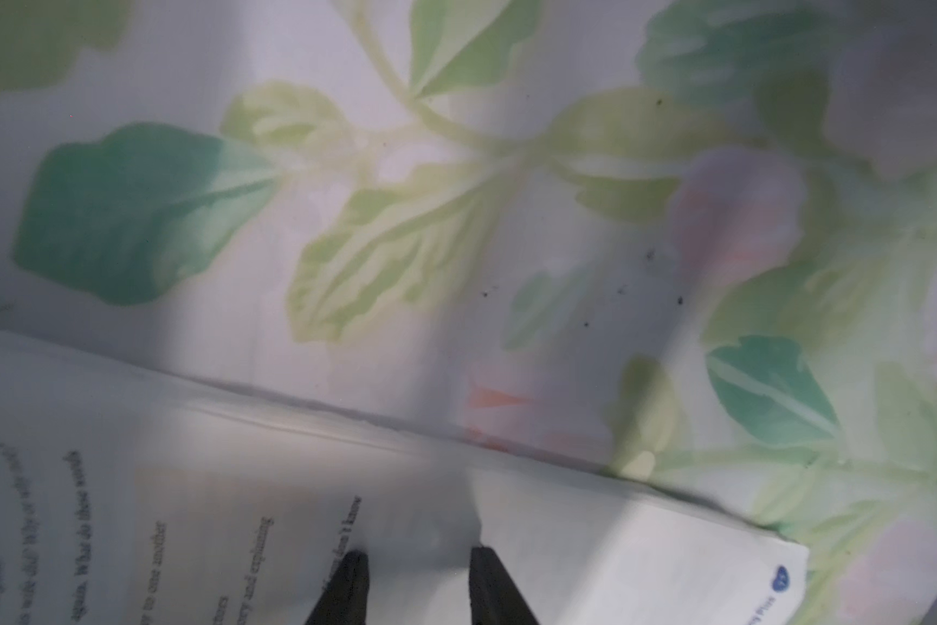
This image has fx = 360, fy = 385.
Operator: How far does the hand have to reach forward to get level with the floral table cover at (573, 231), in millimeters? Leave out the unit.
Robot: 25
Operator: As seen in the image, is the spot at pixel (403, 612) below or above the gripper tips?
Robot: below
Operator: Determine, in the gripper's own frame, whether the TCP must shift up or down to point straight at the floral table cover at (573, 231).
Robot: up
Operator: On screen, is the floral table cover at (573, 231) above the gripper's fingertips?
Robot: yes
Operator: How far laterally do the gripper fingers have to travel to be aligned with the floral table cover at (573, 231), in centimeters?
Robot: 3.6 to the right
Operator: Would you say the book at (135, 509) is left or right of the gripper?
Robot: left
